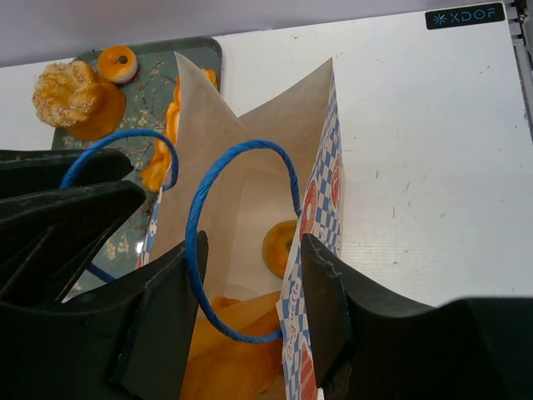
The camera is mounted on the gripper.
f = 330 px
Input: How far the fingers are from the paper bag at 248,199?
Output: The Euclidean distance from the gripper fingertips to the paper bag at 248,199 is 0.343 m.
